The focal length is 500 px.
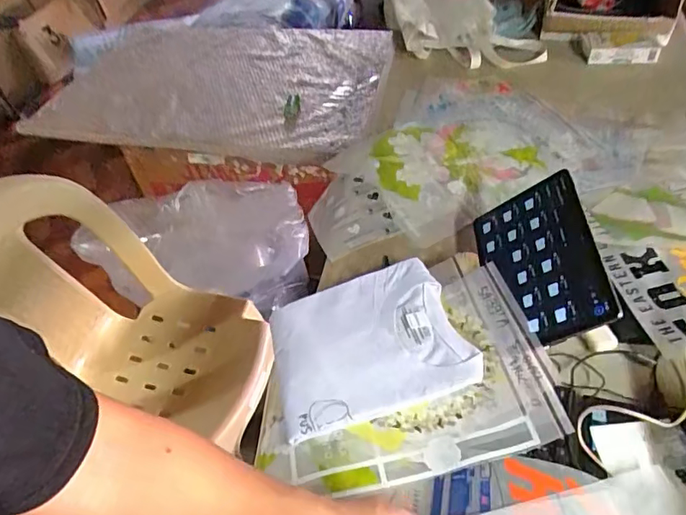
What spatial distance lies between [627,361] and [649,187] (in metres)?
0.380

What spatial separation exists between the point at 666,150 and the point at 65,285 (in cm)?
129.8

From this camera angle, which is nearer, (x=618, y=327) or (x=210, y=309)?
(x=618, y=327)

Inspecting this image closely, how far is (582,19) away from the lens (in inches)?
46.99

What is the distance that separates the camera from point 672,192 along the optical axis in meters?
0.872

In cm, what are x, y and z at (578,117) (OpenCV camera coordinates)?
(49.7, -29.3, 103.2)

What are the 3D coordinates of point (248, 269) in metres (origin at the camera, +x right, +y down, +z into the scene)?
(-0.259, 0.033, 1.385)

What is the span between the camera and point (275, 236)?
1.314 m

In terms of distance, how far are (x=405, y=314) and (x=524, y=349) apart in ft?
0.556

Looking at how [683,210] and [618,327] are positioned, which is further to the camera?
[683,210]

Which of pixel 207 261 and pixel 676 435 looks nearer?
pixel 676 435

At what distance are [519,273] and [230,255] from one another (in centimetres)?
88.2

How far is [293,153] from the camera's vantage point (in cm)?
123.6

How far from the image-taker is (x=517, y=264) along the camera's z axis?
0.712m

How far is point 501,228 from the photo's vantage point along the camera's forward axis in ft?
2.543

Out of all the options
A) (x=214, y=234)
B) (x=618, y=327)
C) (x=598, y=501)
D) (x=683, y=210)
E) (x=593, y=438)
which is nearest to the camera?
(x=598, y=501)

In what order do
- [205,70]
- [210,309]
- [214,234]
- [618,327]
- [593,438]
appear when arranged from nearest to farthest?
[593,438] → [618,327] → [210,309] → [214,234] → [205,70]

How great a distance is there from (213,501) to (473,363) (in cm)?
39.4

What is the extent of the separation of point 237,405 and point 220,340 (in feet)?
0.544

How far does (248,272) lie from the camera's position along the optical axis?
1.388m

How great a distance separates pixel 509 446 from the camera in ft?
1.943

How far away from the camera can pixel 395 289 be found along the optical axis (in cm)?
75.0

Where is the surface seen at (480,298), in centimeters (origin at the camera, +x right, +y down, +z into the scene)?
(19.9, 5.9, 71.3)
